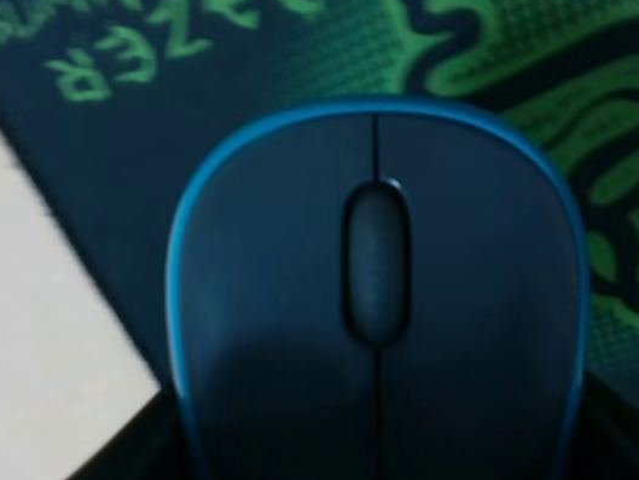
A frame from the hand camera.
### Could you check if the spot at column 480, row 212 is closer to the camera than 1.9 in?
No

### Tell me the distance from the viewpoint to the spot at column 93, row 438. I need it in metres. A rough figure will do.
Approximately 0.25 m.

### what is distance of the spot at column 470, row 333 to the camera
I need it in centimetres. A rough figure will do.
It's roughly 9 cm from the lens.

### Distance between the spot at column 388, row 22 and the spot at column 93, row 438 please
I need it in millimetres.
My estimate is 165 mm.

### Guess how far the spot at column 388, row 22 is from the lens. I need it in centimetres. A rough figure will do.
It's about 18 cm away.

